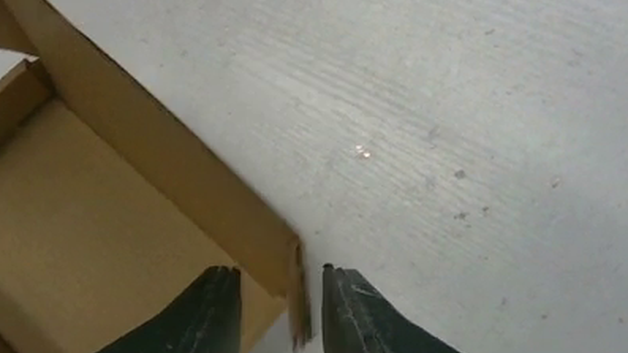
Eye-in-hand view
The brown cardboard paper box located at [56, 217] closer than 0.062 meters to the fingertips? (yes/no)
No
